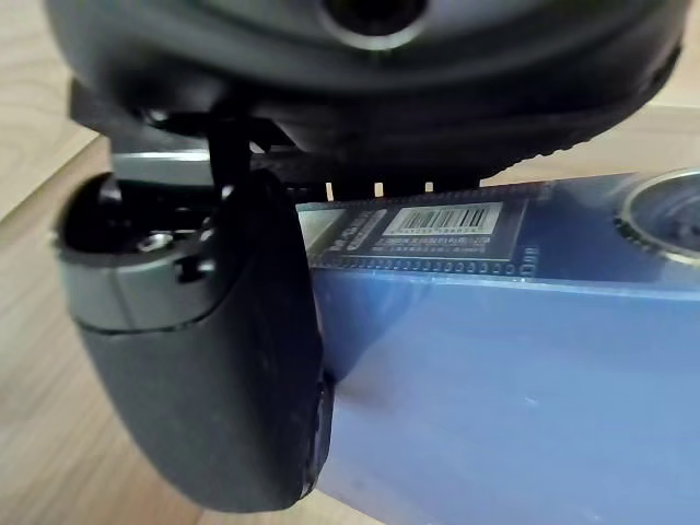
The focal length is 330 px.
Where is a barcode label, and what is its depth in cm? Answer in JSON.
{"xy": [465, 219], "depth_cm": 8.2}
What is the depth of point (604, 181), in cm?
8.2
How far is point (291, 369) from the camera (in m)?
0.068
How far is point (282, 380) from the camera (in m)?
0.066
